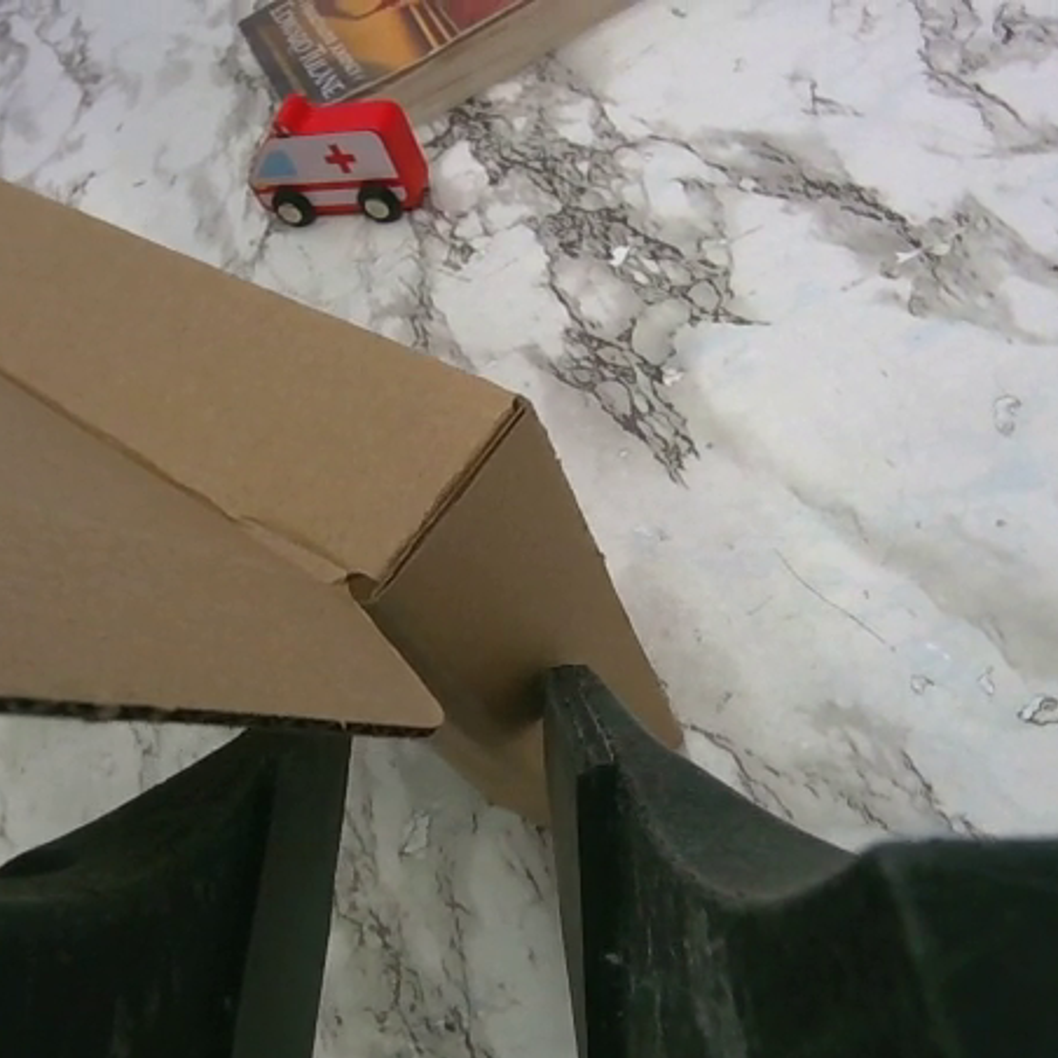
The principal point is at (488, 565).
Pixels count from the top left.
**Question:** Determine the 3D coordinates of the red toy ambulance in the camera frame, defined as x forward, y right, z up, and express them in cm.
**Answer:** [32.6, -5.0, 14.5]

